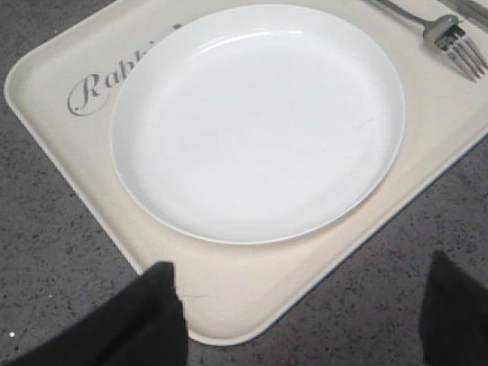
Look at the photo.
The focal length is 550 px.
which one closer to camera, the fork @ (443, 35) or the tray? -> the tray
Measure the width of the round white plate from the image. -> 0.183 meters
